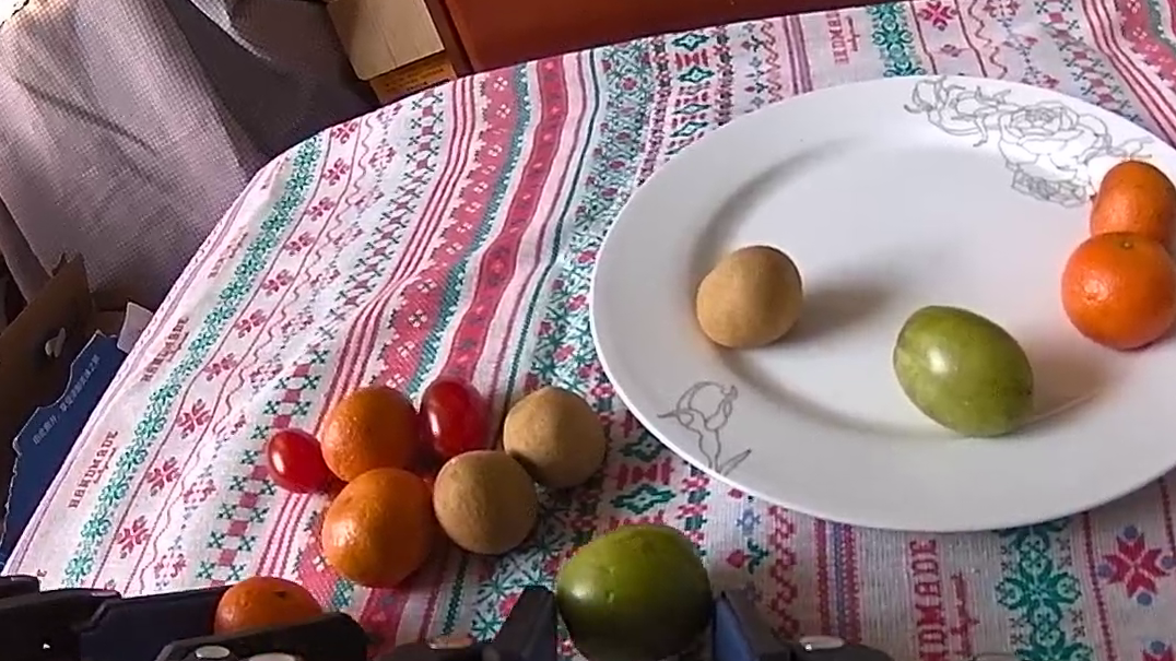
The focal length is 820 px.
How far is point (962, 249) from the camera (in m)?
0.234
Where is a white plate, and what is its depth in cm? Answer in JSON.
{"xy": [860, 161], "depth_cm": 27.7}
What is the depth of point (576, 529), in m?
0.211
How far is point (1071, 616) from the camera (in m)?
0.153
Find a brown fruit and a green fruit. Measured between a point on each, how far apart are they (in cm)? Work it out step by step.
Brown fruit: pixel (748, 295), depth: about 21.4 cm
Green fruit: pixel (635, 592), depth: about 14.2 cm
Difference across the image: about 7.0 cm
Depth difference = 21.4 - 14.2 = 7.2 cm
Total distance = sqrt(difference across the image^2 + depth difference^2) = sqrt(7.0^2 + 7.2^2) = 10.0 cm
